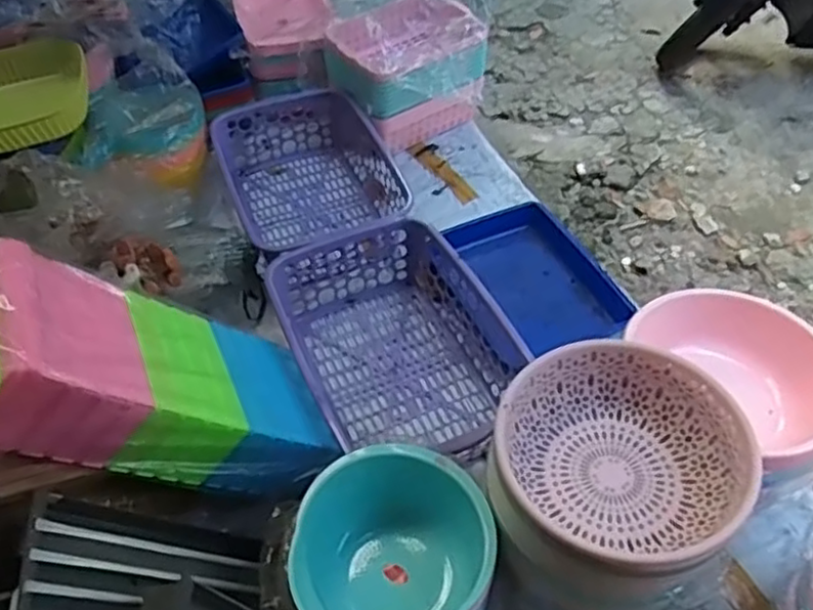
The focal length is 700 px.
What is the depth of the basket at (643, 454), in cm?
74.9
